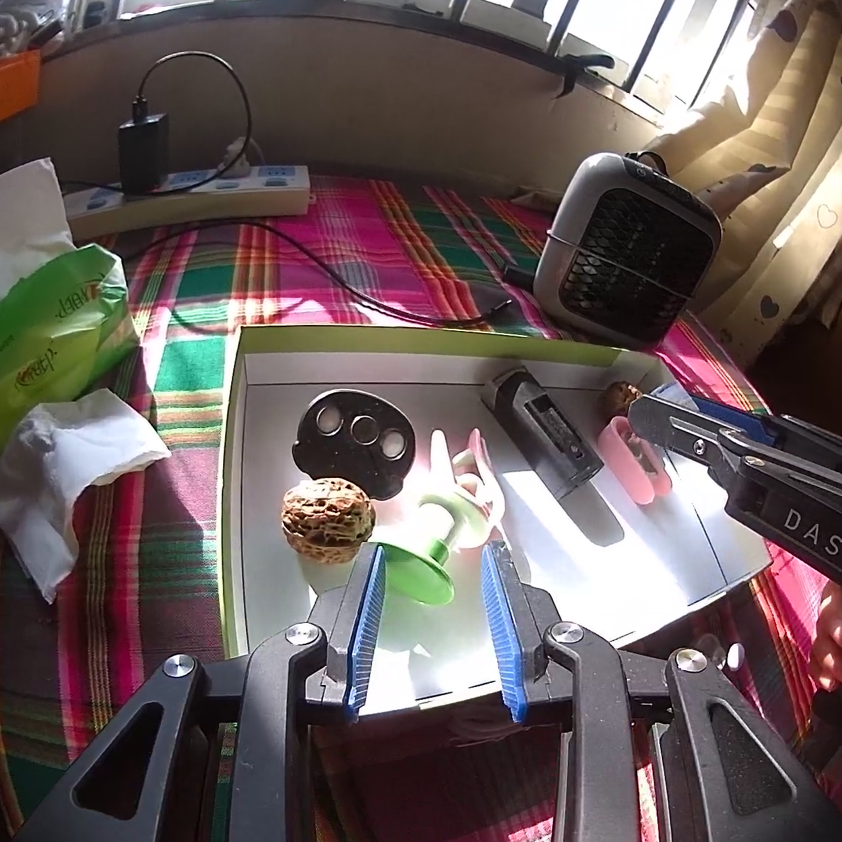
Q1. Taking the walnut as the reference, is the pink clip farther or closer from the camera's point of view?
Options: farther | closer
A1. farther

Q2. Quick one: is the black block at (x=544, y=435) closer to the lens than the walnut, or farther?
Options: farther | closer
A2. farther

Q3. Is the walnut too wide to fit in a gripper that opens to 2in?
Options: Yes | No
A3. No

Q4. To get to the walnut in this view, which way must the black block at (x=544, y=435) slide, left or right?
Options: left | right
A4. left

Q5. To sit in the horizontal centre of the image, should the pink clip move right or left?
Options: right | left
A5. left

